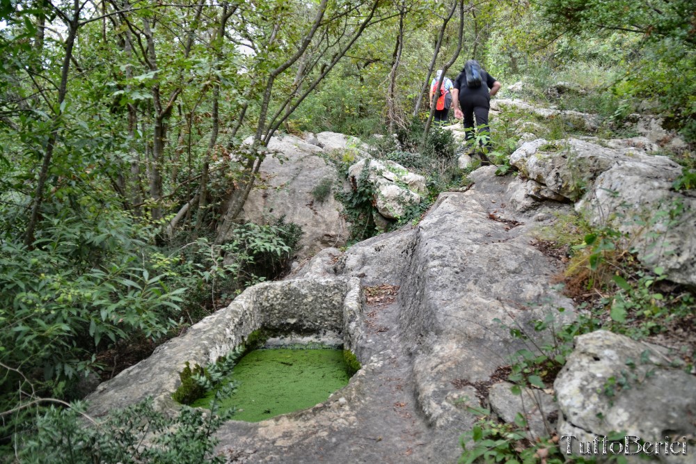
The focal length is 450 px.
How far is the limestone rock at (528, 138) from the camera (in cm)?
776.4
